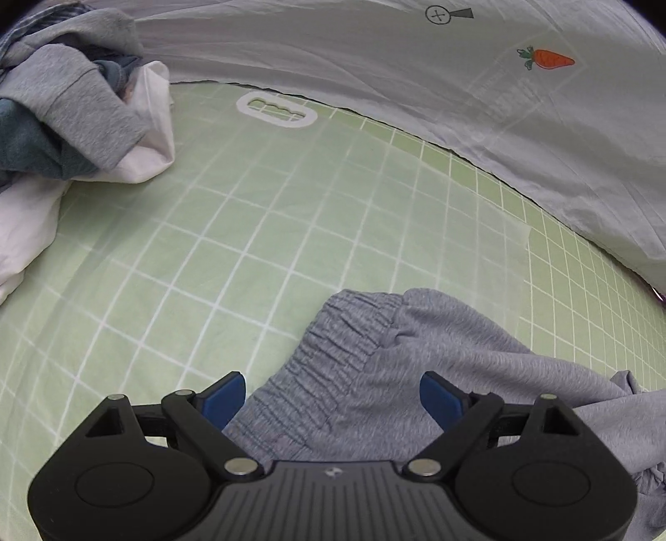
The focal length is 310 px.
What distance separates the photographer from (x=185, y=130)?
261 millimetres

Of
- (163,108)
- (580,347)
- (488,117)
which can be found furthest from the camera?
(488,117)

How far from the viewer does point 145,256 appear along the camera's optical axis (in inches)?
7.97

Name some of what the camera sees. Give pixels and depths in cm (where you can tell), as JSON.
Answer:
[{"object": "green gridded table", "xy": [250, 233], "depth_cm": 22.8}, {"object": "elastic waistband", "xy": [333, 354]}]

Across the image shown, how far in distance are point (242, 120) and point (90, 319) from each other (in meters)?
0.24

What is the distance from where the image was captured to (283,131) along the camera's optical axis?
0.28 m

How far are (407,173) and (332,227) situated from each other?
0.384 feet

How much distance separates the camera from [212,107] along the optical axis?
283 millimetres

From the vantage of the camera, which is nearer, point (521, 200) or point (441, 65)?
point (441, 65)

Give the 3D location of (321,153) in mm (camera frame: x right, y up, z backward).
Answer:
(-10, 146, -279)

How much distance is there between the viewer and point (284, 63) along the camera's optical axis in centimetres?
30.7

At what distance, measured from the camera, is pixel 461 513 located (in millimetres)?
45

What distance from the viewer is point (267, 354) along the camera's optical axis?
0.20 meters

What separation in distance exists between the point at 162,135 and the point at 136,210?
0.07 m

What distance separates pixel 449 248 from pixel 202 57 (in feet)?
1.31

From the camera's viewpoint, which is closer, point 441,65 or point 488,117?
point 441,65

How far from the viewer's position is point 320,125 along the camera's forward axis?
0.980ft

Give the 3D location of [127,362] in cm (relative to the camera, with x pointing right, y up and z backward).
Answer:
(-13.6, -3.9, -17.2)
